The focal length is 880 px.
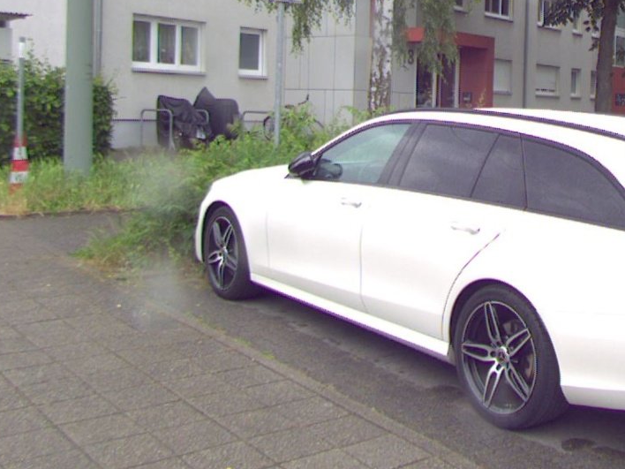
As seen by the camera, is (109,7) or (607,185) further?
(109,7)

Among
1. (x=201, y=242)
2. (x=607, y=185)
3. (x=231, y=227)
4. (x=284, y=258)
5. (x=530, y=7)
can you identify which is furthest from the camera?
(x=530, y=7)

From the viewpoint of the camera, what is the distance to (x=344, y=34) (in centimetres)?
2168

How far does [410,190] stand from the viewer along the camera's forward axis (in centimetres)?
490

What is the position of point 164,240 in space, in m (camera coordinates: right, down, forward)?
(-1.19, 0.04, 7.56)

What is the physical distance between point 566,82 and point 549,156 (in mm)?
32629

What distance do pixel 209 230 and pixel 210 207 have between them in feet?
0.56

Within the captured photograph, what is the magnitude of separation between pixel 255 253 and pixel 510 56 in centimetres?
2713

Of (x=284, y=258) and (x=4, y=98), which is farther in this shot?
(x=4, y=98)

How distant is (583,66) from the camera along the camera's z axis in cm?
3595

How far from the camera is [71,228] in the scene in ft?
29.8

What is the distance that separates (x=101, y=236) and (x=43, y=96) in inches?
268

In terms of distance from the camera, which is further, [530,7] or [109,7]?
[530,7]

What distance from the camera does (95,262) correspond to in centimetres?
763

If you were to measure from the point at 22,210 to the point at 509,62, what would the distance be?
24945 millimetres

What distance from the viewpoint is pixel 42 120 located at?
1386cm

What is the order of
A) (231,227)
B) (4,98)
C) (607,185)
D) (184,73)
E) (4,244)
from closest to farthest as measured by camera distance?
(607,185), (231,227), (4,244), (4,98), (184,73)

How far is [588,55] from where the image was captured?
3625cm

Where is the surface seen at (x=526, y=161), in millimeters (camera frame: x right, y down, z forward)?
(1084, -352, 4344)

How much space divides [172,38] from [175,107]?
7.47 feet

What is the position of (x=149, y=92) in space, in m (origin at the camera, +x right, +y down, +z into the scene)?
(-3.60, -3.09, 20.20)

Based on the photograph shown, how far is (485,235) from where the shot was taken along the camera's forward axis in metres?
4.33

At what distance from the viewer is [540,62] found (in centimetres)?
3348
